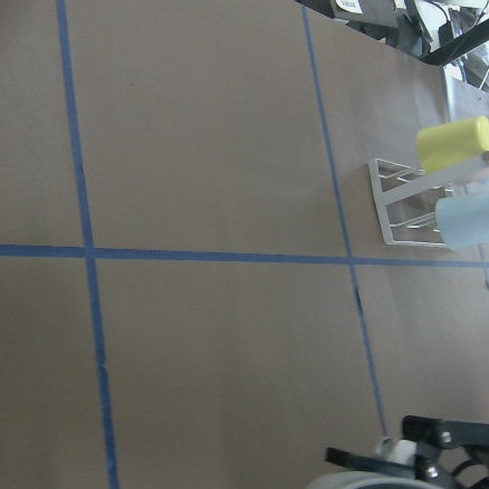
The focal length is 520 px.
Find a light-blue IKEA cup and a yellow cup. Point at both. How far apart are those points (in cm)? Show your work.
Light-blue IKEA cup: at (475, 218), depth ~ 72.2 cm
Yellow cup: at (448, 144), depth ~ 70.6 cm
Difference in the image plane ~ 10.9 cm
Depth difference = 72.2 - 70.6 = 1.6 cm
Distance = sqrt(difference in the image plane**2 + depth difference**2) = sqrt(10.9**2 + 1.6**2) = 11.0 cm
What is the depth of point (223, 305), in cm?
56.2
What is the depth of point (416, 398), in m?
0.734
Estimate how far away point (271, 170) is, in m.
0.661
